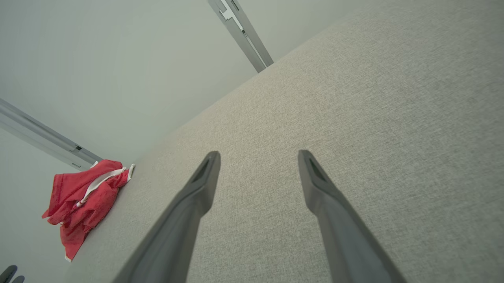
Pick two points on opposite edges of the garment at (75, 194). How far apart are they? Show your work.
Real size: about 14.0 cm
Endpoints: (54, 180), (105, 215)
Apparent size = sqrt((105 - 54)^2 + (215 - 180)^2) = 62 px
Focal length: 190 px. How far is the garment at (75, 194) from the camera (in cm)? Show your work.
Distance from the camera = focal length * real size / apparent size = 190 * 14.0 / 62 = 42.9 cm
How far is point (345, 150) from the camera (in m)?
0.202
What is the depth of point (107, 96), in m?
0.825
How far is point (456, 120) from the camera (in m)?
0.159
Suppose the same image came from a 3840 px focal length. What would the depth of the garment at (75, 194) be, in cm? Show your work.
Distance from the camera = focal length * real size / apparent size = 3840 * 14.0 / 62 = 867.1 cm
